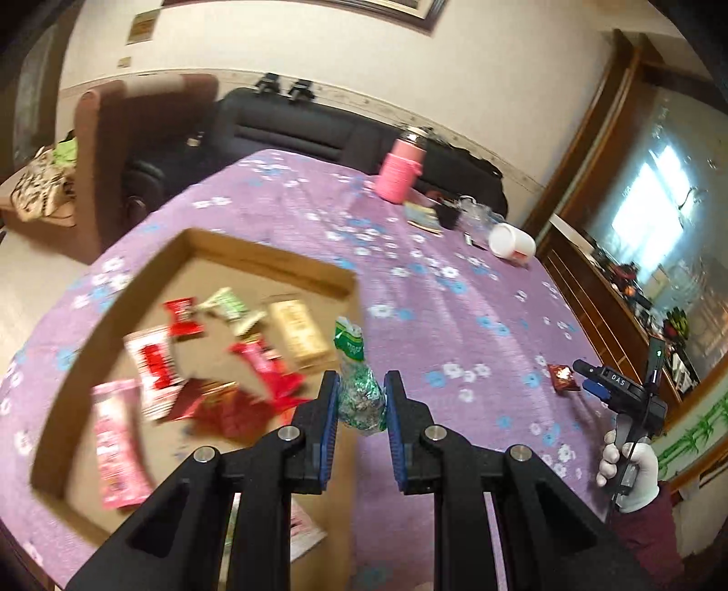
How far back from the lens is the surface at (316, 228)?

Depth: 40.6 centimeters.

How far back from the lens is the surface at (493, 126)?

Depth: 140.1 centimeters.

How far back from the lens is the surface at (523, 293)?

Depth: 54.5 centimeters.

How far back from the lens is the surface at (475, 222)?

Depth: 64.0 centimeters.

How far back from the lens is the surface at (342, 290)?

Depth: 30.8 centimeters.

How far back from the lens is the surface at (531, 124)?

Depth: 134.1 centimeters.

